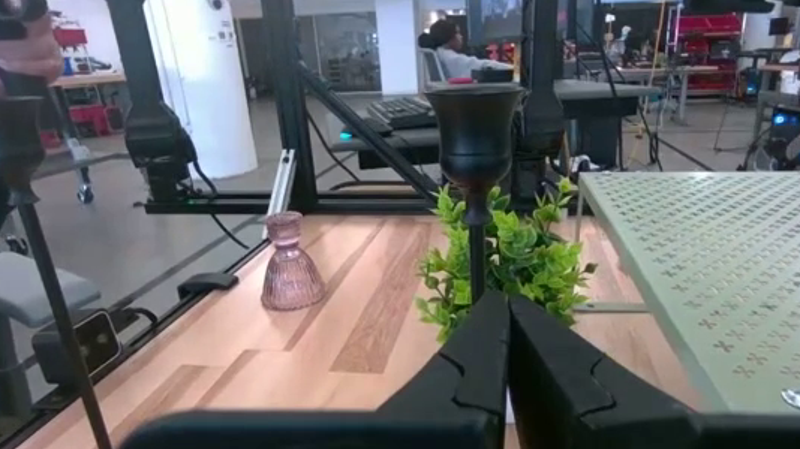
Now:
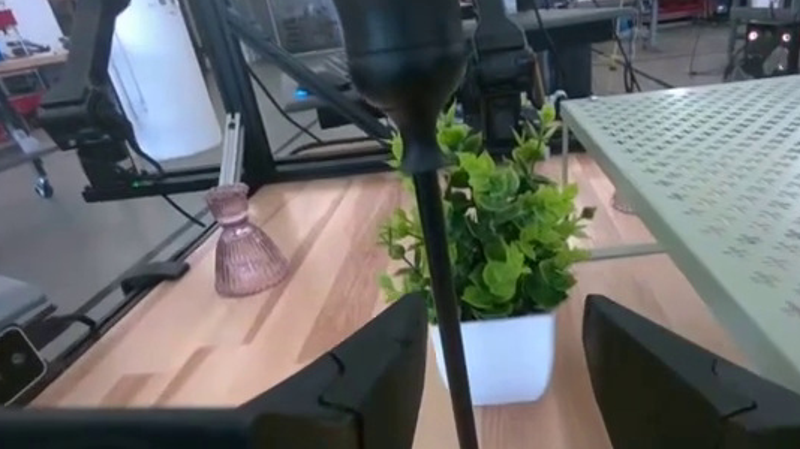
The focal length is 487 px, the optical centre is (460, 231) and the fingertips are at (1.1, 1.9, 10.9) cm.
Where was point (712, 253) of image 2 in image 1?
[675, 304]
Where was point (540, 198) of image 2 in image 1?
[551, 251]
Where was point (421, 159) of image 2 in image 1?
[475, 218]
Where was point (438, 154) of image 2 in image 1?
[485, 214]
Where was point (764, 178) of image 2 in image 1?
[730, 254]
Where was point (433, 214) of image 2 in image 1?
[479, 259]
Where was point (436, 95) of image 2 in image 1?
[490, 180]
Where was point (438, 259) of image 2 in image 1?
[478, 293]
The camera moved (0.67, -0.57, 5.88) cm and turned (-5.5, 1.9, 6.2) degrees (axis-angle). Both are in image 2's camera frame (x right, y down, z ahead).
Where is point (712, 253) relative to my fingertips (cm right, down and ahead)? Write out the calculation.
In image 1: (675, 304)
Lens distortion: small
Corrected for the turn = (675, 304) rotated by (5.5, -1.9, -6.2) degrees = (658, 234)
Parallax in x = 658 − 712 = -54 px
Pixels from centre = 658 − 460 = 198 px
Depth = (focal length × move right − pixels from centre × move ahead) / parallax = (487 × 0.67 − 198 × 5.88) / (-54) = (326.29 − 1164.24) / (-54) = -837.95 / (-54) = 15.5 cm
Right of the camera = (x − centre x) × depth / focal length = (712 − 460) × 15.5 / 487 = 8.0 cm
Down from the camera = (y − centre y) × depth / focal length = (253 − 231) × 15.5 / 487 = 0.7 cm
From the fingertips = (right, down, depth) − fingertips = (8.0, 0.7, 15.5) − (1.1, 1.9, 10.9) = (6.9, -1.2, 4.6) cm
Between the fingers? no
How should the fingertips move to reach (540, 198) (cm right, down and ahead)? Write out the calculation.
In image 1: (551, 251)
Lens distortion: small
Corrected for the turn = (551, 251) rotated by (5.5, -1.9, -6.2) degrees = (534, 195)
Parallax in x = 534 − 540 = -6 px, too small to triangulate
Depth by eye ≈ 22.5 cm
Right of the camera = (x − centre x) × depth / focal length = (540 − 460) × 22.5 / 487 = 3.7 cm
Down from the camera = (y − centre y) × depth / focal length = (198 − 231) × 22.5 / 487 = -1.5 cm
From the fingertips = (right, down, depth) − fingertips = (3.7, -1.5, 22.5) − (1.1, 1.9, 10.9) = (2.6, -3.4, 11.6) cm
Between the fingers? no
